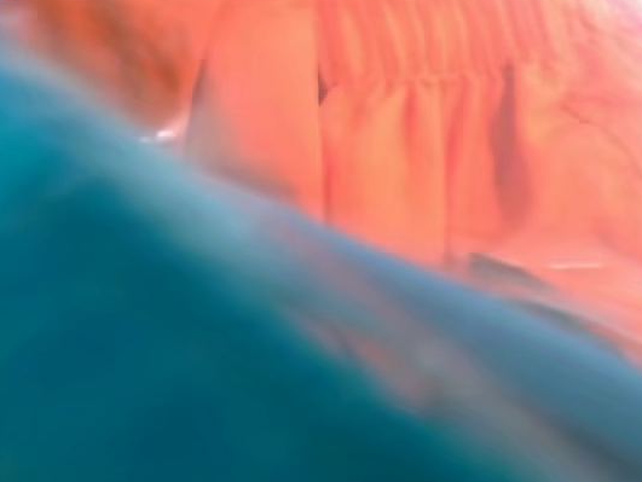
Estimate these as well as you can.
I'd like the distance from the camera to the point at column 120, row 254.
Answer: 0.065 meters
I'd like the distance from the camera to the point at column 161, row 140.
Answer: 0.088 meters
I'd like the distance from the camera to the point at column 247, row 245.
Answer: 0.071 meters
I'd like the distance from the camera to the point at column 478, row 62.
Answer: 0.114 meters
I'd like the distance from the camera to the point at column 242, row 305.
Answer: 0.063 meters
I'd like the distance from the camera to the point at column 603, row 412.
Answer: 0.063 meters
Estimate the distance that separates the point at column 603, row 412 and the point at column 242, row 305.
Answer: 0.051 meters
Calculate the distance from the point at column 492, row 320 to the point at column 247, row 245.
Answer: 0.039 meters
